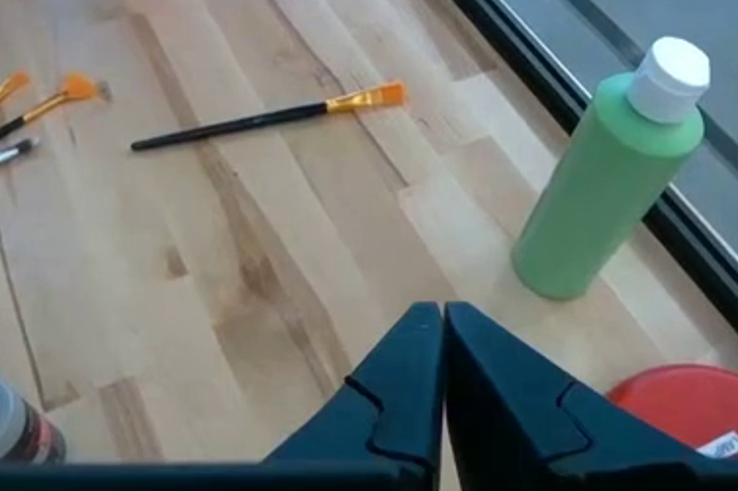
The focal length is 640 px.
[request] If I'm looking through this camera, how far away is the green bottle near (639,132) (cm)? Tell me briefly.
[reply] The estimated depth of the green bottle near (639,132) from the camera is 26.7cm.
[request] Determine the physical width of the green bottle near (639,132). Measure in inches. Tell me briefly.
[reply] From the image, the width of the green bottle near (639,132) is estimated at 1.8in.
